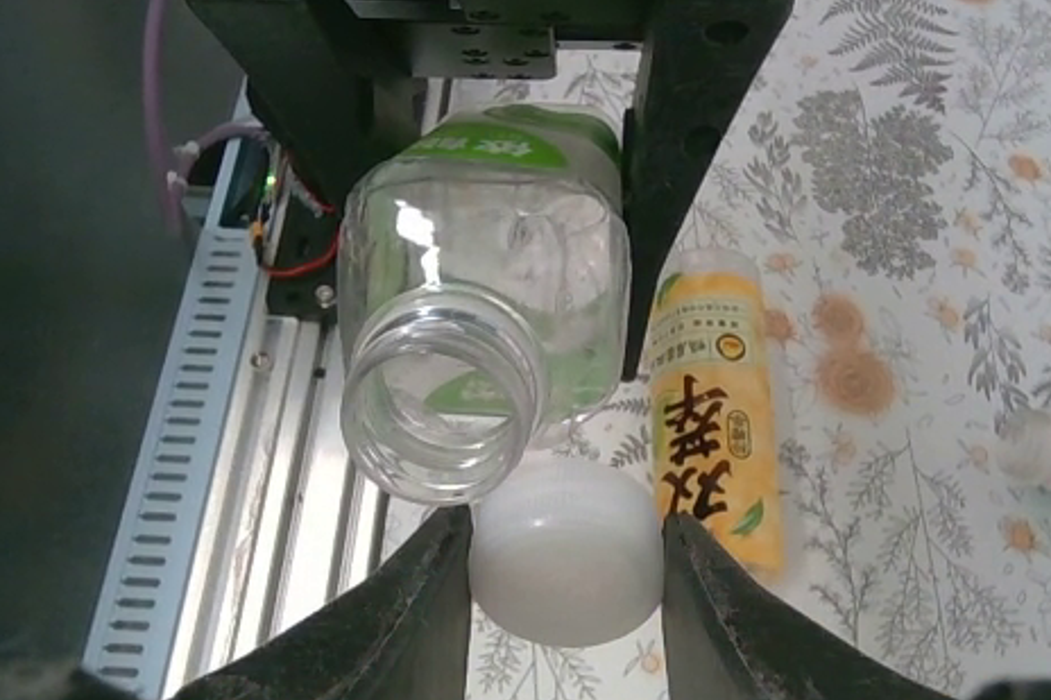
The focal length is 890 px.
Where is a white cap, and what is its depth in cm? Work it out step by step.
Pixel: (567, 551)
Endpoints: (566, 456), (566, 646)
Size in pixels = 646 - 456 = 190 px
Physical size ≈ 3.1 cm
Depth = focal length × physical size / size in pixels = 890 × 3.1 / 190 = 14.5 cm
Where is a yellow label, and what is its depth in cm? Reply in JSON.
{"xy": [716, 422], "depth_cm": 42.7}
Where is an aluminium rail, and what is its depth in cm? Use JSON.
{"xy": [225, 490], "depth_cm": 46.5}
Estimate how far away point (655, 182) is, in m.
0.193
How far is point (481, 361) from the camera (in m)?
0.139
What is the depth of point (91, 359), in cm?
49.4
